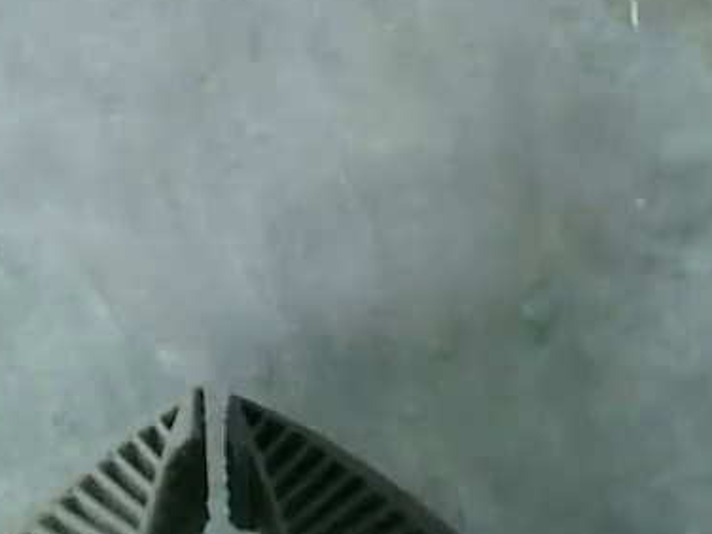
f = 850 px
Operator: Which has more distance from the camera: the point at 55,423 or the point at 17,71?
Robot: the point at 17,71
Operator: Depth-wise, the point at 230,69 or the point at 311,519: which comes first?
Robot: the point at 311,519
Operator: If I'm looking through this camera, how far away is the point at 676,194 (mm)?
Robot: 167 millimetres
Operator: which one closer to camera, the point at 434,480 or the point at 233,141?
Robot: the point at 434,480
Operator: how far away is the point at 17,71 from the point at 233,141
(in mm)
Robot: 54 millimetres
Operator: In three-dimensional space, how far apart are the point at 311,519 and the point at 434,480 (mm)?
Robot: 56 millimetres
